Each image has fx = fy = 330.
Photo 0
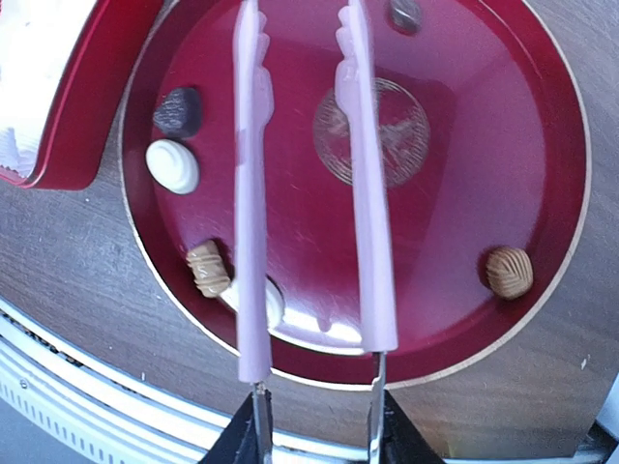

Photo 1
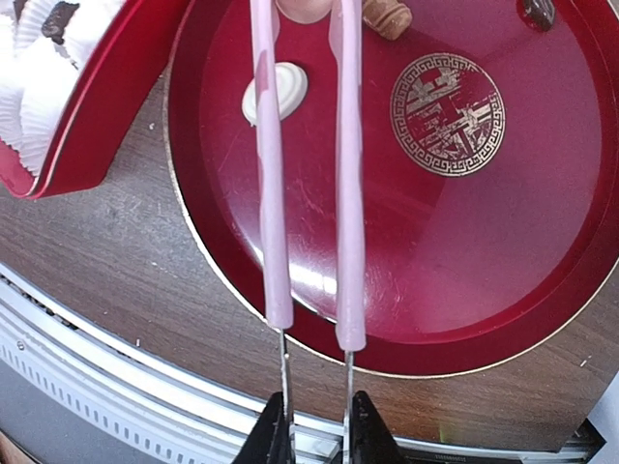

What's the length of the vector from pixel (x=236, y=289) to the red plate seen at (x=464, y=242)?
distance from pixel (x=236, y=289) to the red plate seen at (x=464, y=242) is roughly 13.2 centimeters

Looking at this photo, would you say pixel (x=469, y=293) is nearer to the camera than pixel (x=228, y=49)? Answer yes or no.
no

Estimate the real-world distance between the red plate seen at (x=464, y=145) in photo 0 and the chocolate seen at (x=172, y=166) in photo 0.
The real-world distance between the red plate seen at (x=464, y=145) in photo 0 and the chocolate seen at (x=172, y=166) in photo 0 is approximately 17.9 centimeters.

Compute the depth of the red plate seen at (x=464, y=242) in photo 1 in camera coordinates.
The range from the camera to the red plate seen at (x=464, y=242) in photo 1 is 17.9 centimeters.

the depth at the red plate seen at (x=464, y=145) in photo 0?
The distance between the lens and the red plate seen at (x=464, y=145) in photo 0 is 18.8 centimeters.

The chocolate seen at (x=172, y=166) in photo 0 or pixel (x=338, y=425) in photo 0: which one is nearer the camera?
Comparing how far the chocolate seen at (x=172, y=166) in photo 0 and pixel (x=338, y=425) in photo 0 are from the camera, the nearer is the chocolate seen at (x=172, y=166) in photo 0.

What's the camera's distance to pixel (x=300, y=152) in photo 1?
Relative to the camera, pixel (x=300, y=152) in photo 1 sits at a depth of 17.3 centimeters.

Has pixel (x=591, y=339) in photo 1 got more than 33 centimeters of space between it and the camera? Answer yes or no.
no

